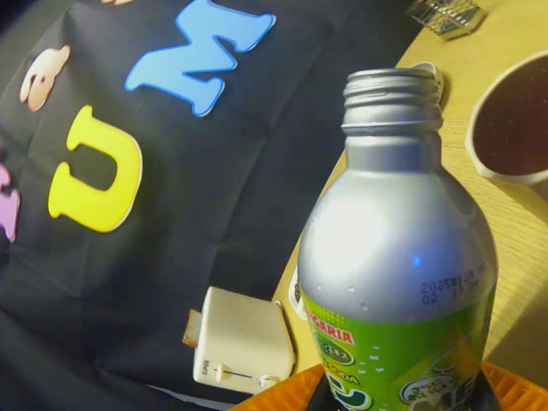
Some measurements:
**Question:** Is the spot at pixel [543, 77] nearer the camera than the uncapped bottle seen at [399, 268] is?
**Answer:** no

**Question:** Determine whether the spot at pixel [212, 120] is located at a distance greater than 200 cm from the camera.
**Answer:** no

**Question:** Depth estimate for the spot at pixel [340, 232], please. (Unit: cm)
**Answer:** 8.3 cm

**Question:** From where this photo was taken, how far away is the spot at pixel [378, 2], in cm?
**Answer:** 69.2 cm

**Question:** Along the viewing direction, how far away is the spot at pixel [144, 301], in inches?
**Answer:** 31.6 in

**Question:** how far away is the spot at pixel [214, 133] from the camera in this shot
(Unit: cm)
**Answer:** 75.2 cm

